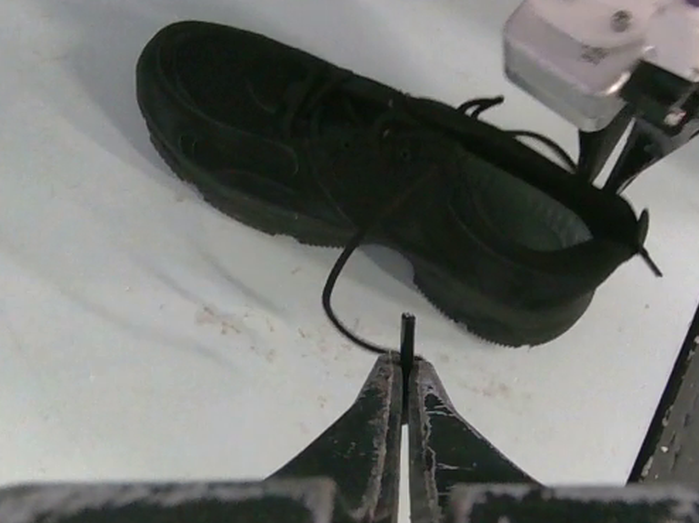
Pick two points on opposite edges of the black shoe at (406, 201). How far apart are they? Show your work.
Actual size ≈ 26.2 cm
Opposite edges: (150, 132), (624, 260)
Apparent size = √((624 - 150)² + (260 - 132)²) = 491 px
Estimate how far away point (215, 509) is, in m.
0.033
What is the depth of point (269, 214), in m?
0.331
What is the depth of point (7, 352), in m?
0.300
